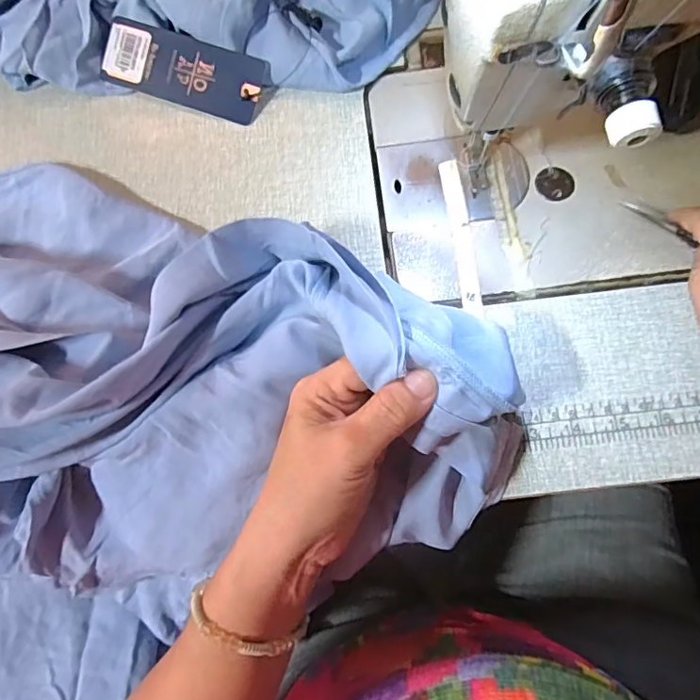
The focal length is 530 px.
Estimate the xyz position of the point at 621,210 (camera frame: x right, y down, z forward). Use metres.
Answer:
(0.174, -0.091, 0.330)

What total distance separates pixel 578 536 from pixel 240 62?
453mm

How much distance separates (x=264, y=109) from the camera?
0.361m

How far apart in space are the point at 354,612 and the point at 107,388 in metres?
0.314

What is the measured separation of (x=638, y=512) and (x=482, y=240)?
11.28 inches

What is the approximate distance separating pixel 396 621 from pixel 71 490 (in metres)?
0.269

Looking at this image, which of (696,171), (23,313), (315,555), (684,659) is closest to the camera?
(315,555)

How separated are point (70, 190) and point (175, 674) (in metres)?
0.287

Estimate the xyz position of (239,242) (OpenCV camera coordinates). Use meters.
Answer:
(-0.061, -0.061, 0.292)

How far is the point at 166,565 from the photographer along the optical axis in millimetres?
293

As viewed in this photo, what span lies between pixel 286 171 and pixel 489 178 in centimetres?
13.5

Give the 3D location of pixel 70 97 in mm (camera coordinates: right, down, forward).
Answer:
(-202, -183, 372)

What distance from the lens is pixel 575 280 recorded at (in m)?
0.322

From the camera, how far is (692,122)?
333mm

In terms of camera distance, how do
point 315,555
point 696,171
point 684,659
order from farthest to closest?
1. point 684,659
2. point 696,171
3. point 315,555

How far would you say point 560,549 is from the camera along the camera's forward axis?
447 millimetres

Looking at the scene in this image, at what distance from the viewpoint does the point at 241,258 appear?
0.966 ft

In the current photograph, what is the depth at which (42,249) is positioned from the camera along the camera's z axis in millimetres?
340

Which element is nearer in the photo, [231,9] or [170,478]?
[170,478]

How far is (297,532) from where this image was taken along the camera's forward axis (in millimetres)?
244

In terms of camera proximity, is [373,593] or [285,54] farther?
[373,593]

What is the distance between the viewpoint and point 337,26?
35.9 cm

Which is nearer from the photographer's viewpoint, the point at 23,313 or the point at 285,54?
the point at 23,313
